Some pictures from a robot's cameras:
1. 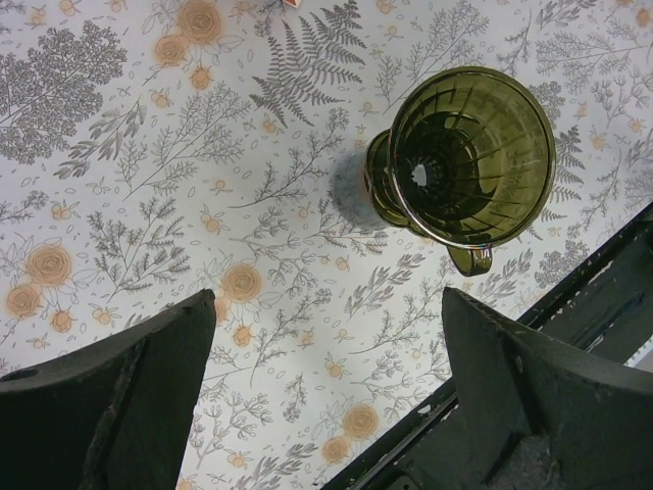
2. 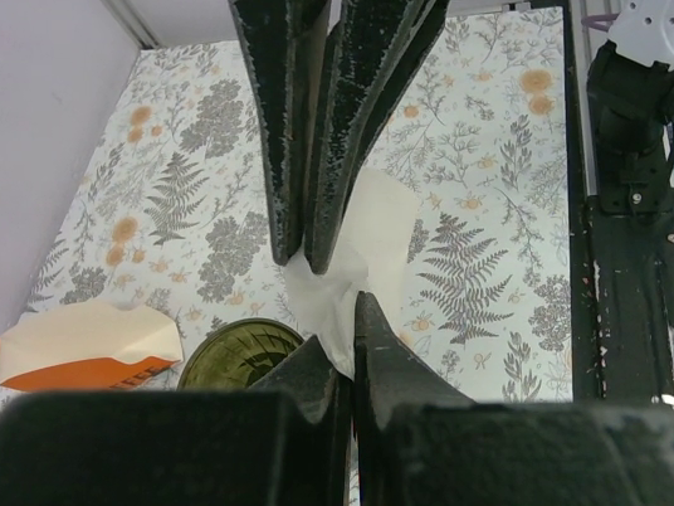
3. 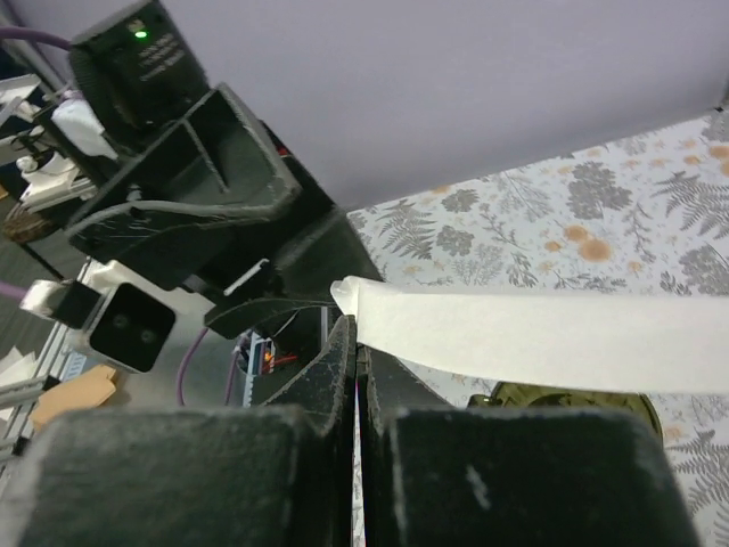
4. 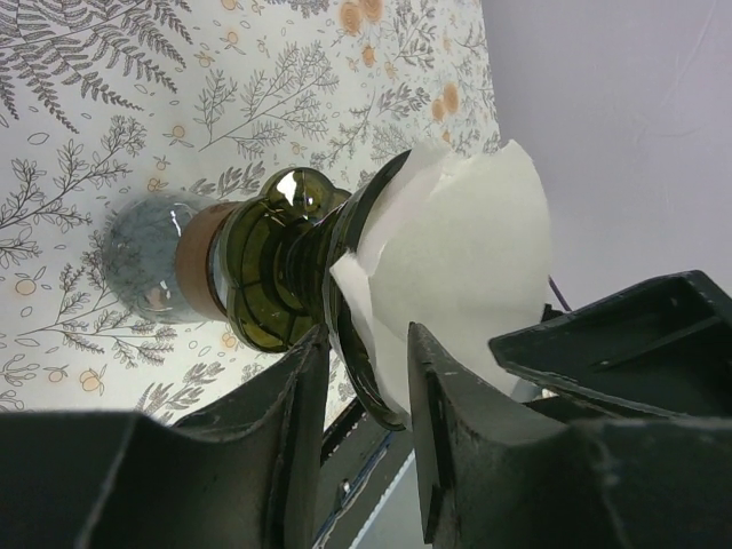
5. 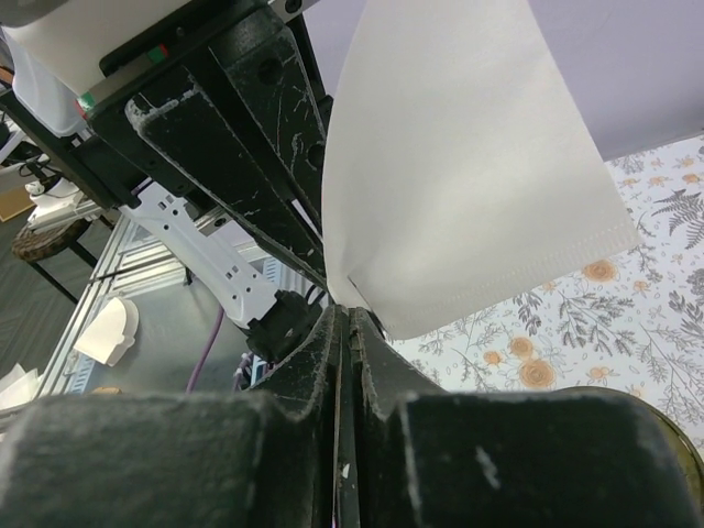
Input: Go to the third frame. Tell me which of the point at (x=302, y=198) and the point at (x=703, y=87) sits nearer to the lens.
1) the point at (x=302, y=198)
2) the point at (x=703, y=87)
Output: 1)
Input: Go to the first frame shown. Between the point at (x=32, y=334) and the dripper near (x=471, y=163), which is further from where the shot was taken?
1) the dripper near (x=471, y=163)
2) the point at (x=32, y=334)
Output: 2)
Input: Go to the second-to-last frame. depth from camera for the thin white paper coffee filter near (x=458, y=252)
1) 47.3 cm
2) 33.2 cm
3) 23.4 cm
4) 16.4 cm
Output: 4)
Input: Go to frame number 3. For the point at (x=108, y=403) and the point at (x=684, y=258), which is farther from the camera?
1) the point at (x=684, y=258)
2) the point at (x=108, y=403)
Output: 2)
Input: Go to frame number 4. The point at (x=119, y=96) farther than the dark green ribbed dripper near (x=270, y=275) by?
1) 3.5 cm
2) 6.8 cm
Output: 2)
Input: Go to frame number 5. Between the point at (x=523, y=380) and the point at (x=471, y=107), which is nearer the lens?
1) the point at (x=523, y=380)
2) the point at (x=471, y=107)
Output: 2)
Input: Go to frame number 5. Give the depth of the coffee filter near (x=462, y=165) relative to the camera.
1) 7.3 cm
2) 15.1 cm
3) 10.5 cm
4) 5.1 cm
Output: 2)
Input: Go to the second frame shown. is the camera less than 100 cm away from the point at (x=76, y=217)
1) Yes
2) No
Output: 1)
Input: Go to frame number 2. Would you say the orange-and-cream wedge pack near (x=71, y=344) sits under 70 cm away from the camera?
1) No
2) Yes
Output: 2)
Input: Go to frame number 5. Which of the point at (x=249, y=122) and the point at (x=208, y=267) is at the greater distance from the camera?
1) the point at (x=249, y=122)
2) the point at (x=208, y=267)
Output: 2)
